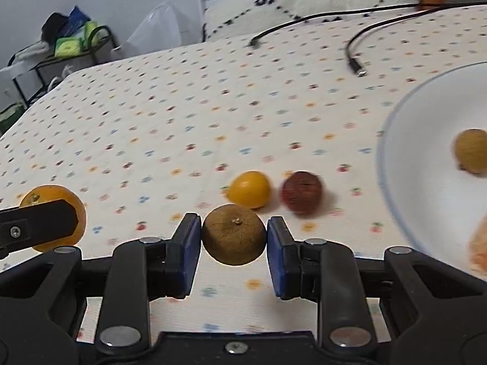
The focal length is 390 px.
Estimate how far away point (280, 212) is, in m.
0.239
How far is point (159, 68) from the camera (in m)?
0.499
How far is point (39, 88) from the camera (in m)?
2.032
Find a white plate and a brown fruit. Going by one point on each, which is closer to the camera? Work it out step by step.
White plate: pixel (439, 203), depth ≈ 19.8 cm
Brown fruit: pixel (302, 191), depth ≈ 22.4 cm
Comparison: 19.8 < 22.4
Closer: white plate
